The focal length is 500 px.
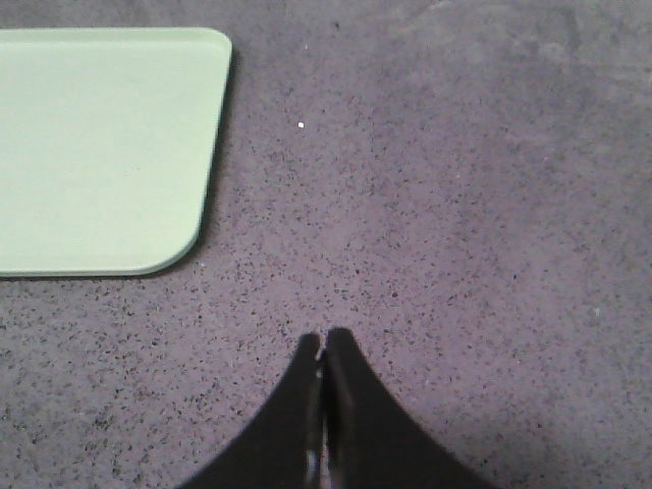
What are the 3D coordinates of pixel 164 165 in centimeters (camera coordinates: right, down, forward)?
(-11.4, -4.8, 36.2)

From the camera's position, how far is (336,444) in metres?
0.087

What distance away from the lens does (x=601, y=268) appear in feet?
1.004

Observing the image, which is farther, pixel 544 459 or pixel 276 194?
pixel 276 194

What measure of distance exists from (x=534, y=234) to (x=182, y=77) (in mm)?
305

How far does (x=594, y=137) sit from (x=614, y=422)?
0.217m

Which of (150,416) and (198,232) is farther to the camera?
(198,232)

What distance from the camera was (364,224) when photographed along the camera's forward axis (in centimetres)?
32.9

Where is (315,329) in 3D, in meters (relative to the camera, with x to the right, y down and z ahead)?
(-0.004, 0.055, 0.283)

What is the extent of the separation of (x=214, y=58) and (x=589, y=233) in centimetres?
33.1

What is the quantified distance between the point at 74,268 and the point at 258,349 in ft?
0.396

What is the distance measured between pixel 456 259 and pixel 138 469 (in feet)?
0.683

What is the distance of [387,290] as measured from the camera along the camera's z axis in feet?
0.978

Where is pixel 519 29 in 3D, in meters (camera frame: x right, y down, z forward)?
(0.183, -0.190, 0.473)

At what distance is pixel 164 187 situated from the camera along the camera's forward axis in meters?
0.348

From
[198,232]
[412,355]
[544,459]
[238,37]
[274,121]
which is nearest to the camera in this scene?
[544,459]

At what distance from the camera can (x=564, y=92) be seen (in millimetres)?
412

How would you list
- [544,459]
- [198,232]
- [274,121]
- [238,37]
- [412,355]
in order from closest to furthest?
[544,459], [412,355], [198,232], [274,121], [238,37]

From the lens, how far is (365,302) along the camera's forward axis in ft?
0.962

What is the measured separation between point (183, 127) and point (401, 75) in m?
0.188

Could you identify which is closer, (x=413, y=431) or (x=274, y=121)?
(x=413, y=431)

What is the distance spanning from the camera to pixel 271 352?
0.900 feet

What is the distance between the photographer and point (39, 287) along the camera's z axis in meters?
0.302
